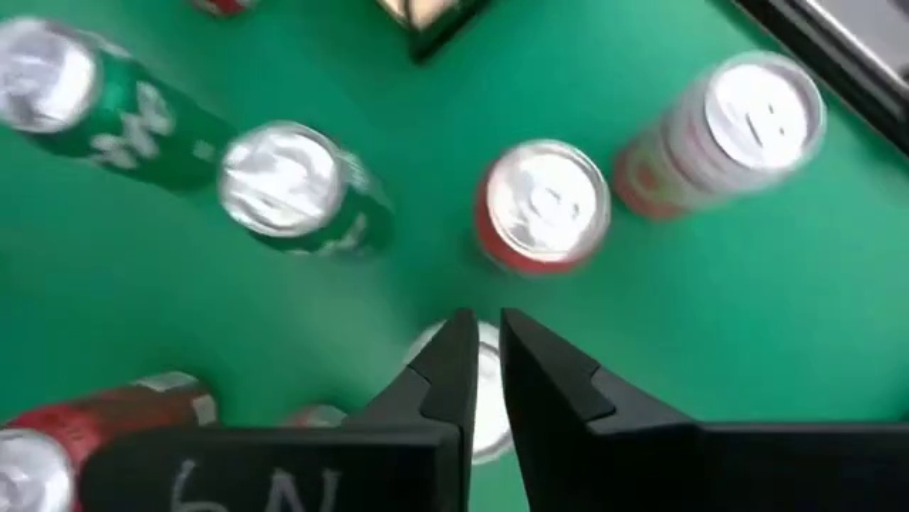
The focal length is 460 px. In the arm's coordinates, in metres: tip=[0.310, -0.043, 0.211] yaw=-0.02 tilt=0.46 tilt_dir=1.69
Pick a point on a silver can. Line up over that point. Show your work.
Silver can: at (36, 468)
Going straight down, the gripper lands at: (489, 308)
Offset right in the image: about -0.198 m
Offset up in the image: about -0.066 m
Image right, in the arm's axes = (cos(yaw), sin(yaw)) = (cos(-0.02), sin(-0.02)) = (1.000, -0.020)
Image up, in the arm's axes = (-sin(yaw), cos(yaw)) = (0.020, 1.000)
Move = offset right * image right + offset up * image up = -0.198 * (1.000, -0.020) + (-0.066) * (0.020, 1.000) = (-0.199, -0.062) m
Target = tip + move = (0.310, -0.043) + (-0.199, -0.062) = (0.111, -0.105) m
Length of the move = sqrt((-0.199)^2 + (-0.062)^2) = 0.208 m
Already lined up (within 0.02 m)? 0.208 >= 0.02, so no
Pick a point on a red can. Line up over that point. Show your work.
Red can: at (544, 204)
Going straight down, the gripper lands at: (489, 308)
Offset right in the image: about 0.024 m
Offset up in the image: about 0.049 m
Image right, in the arm's axes = (cos(yaw), sin(yaw)) = (cos(-0.02), sin(-0.02)) = (1.000, -0.020)
Image up, in the arm's axes = (-sin(yaw), cos(yaw)) = (0.020, 1.000)
Move = offset right * image right + offset up * image up = 0.024 * (1.000, -0.020) + 0.049 * (0.020, 1.000) = (0.025, 0.049) m
Target = tip + move = (0.310, -0.043) + (0.025, 0.049) = (0.335, 0.006) m
Length of the move = sqrt(0.025^2 + 0.049^2) = 0.055 m
Already lined up (within 0.02 m)? 0.055 >= 0.02, so no
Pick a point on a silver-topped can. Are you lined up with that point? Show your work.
Silver-topped can: at (736, 135)
Going straight down, the gripper lands at: (489, 308)
Offset right in the image: about 0.111 m
Offset up in the image: about 0.080 m
Image right, in the arm's axes = (cos(yaw), sin(yaw)) = (cos(-0.02), sin(-0.02)) = (1.000, -0.020)
Image up, in the arm's axes = (-sin(yaw), cos(yaw)) = (0.020, 1.000)
Move = offset right * image right + offset up * image up = 0.111 * (1.000, -0.020) + 0.080 * (0.020, 1.000) = (0.113, 0.078) m
Target = tip + move = (0.310, -0.043) + (0.113, 0.078) = (0.423, 0.035) m
Length of the move = sqrt(0.113^2 + 0.078^2) = 0.137 m
Lined up (within 0.02 m)? 0.137 >= 0.02, so no
